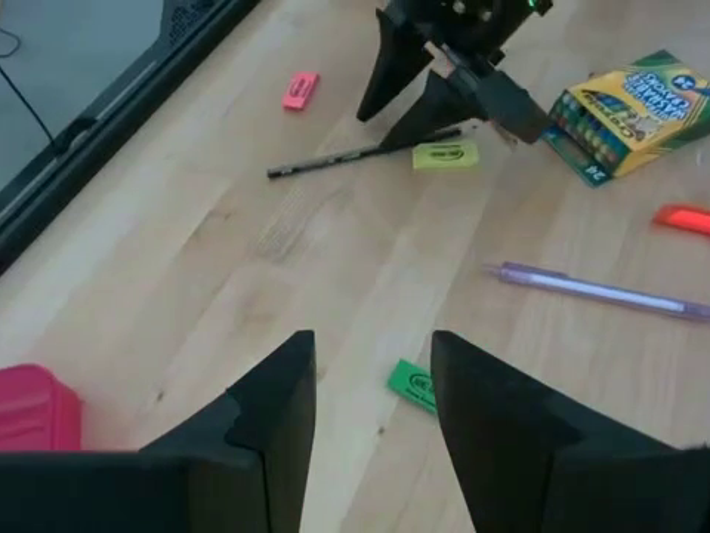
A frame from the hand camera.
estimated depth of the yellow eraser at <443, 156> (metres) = 0.377
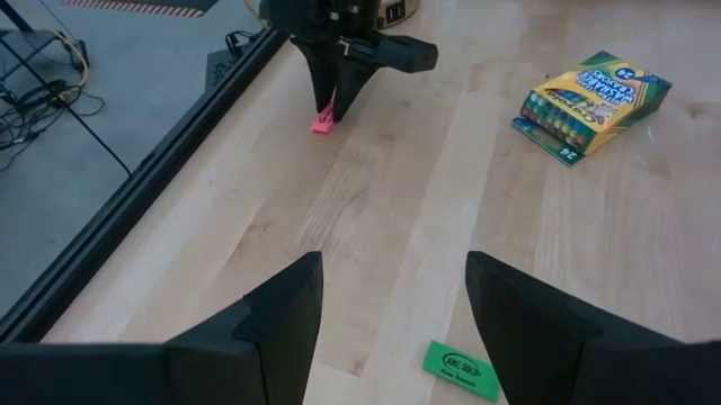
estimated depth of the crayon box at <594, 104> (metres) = 0.320
